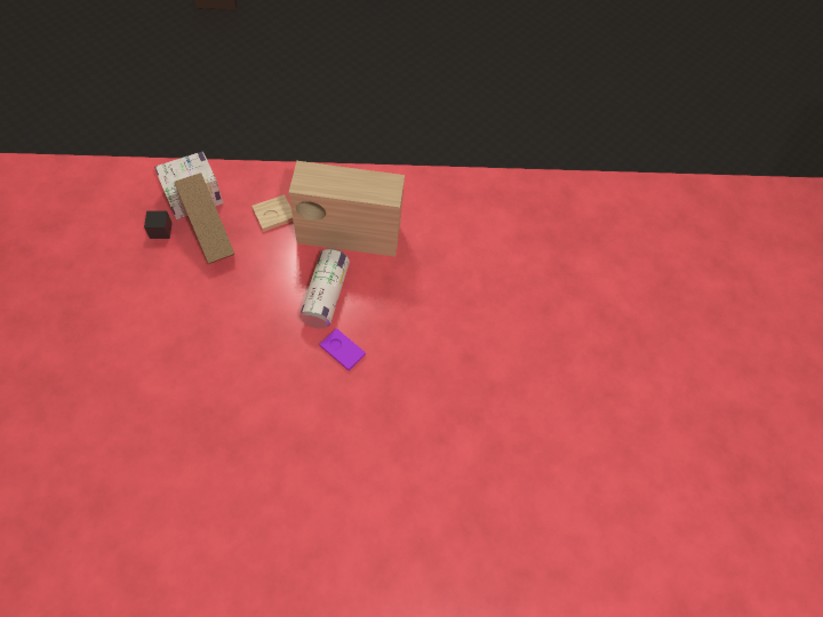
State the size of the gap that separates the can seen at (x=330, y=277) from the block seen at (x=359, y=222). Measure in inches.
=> 1.2
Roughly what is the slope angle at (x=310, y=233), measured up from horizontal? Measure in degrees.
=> 90
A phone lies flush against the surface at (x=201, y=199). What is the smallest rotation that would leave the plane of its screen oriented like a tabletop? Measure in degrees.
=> 30
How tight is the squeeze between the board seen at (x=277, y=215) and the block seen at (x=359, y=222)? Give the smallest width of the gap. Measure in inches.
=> 0.4
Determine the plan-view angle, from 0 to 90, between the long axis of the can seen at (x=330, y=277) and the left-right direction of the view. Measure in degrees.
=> 78
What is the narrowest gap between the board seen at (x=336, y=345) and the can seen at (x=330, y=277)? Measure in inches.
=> 0.4
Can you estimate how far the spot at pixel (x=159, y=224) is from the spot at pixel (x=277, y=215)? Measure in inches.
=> 8.0
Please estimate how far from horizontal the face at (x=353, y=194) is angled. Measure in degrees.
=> 1
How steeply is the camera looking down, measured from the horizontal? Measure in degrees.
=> 62
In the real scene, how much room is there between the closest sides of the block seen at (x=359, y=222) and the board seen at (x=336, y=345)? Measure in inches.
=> 6.4
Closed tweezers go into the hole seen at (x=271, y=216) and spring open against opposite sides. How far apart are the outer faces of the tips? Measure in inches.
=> 1.1
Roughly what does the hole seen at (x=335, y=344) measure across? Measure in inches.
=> 0.8
